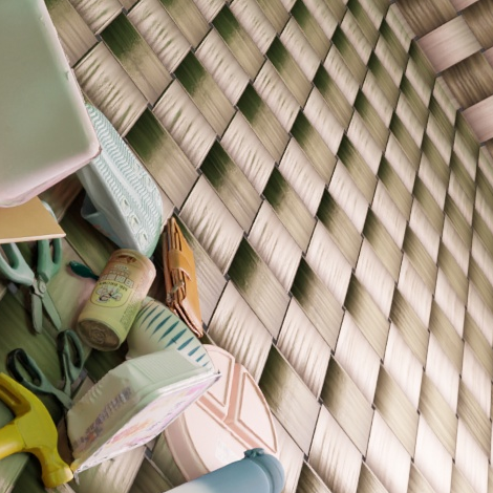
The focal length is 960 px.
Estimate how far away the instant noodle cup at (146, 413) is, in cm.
102.0
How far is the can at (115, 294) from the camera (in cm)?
111.3
